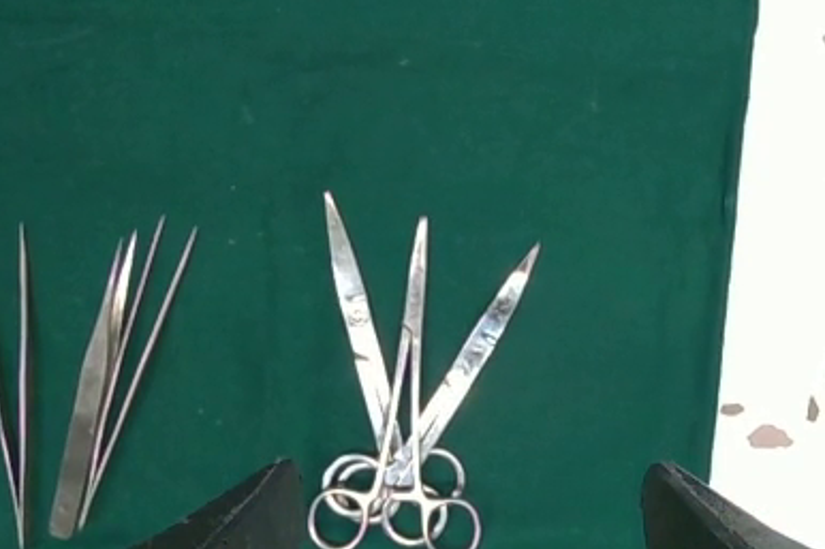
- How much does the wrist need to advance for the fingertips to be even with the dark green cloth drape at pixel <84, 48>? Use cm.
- Something like 19.8 centimetres.
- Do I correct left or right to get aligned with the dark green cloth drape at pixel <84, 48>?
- My answer: left.
